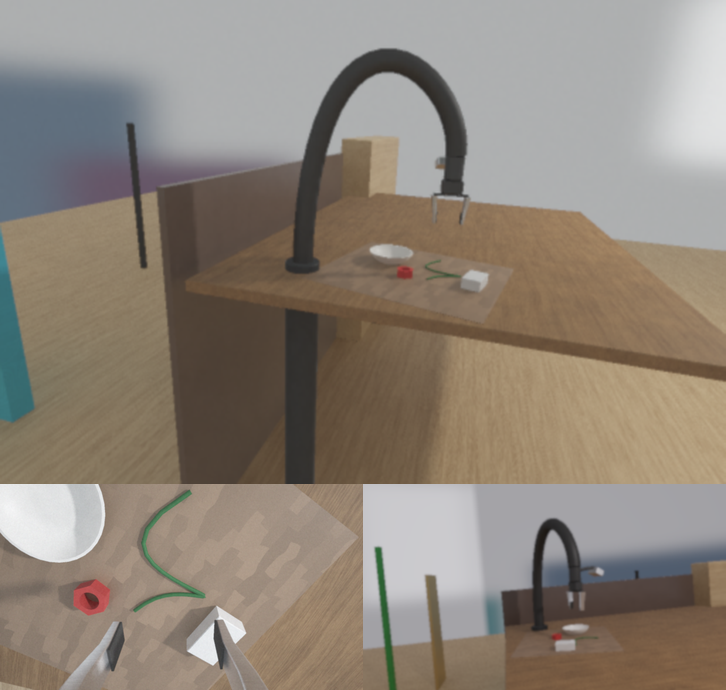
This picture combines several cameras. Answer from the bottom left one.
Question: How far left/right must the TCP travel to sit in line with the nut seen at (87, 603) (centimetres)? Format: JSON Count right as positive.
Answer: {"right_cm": -11.4}

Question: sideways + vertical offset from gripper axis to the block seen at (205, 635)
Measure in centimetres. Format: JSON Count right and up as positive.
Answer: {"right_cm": 4.1, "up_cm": -8.4}

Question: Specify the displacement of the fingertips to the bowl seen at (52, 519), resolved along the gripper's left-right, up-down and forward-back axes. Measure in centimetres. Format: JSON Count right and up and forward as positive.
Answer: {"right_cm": -13.7, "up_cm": 6.0, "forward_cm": 13.0}

